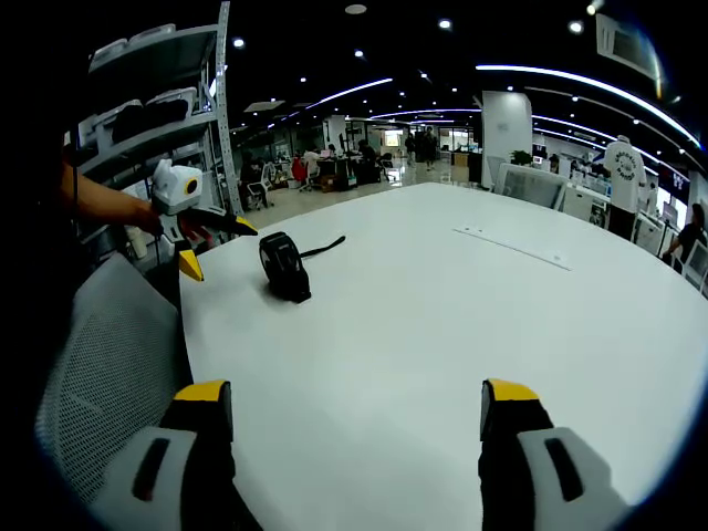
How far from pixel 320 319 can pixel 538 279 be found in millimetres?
370

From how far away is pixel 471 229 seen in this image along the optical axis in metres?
0.520

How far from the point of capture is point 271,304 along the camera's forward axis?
12.92 inches

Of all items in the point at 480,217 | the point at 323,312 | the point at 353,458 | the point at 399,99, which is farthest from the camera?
the point at 399,99

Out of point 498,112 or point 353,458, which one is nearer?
point 353,458

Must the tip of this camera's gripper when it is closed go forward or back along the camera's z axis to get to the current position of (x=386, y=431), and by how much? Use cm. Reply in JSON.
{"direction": "forward", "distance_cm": 3.6}

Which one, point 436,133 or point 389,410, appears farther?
point 436,133

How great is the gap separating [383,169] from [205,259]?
17.518 ft

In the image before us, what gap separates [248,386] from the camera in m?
0.206

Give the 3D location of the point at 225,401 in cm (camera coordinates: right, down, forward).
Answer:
(-6.0, 5.7, 8.1)

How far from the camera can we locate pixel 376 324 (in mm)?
279

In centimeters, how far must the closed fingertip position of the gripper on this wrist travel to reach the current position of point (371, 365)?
10.7

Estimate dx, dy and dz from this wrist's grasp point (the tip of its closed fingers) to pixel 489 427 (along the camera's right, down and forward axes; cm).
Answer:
(5.1, 0.3, -5.5)

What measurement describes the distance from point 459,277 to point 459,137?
6.293m

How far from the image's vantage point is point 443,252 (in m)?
0.429

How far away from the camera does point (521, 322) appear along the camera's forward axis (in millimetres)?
248

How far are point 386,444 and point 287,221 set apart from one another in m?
0.654

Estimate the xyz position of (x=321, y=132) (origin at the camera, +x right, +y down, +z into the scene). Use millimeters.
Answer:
(-1020, -3944, 5615)

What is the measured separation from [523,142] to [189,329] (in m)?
5.963

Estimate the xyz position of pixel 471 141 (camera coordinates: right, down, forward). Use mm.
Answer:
(2898, -3378, 4750)

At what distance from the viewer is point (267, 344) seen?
10.24 inches

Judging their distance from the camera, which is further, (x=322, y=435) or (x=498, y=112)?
(x=498, y=112)

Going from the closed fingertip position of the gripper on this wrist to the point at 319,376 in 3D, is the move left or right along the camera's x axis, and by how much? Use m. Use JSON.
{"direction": "left", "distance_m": 0.043}

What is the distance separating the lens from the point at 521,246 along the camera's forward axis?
1.418ft

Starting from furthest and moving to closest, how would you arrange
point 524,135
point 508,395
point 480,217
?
point 524,135, point 480,217, point 508,395

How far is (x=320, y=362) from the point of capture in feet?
0.770

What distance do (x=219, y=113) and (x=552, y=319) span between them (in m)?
1.271
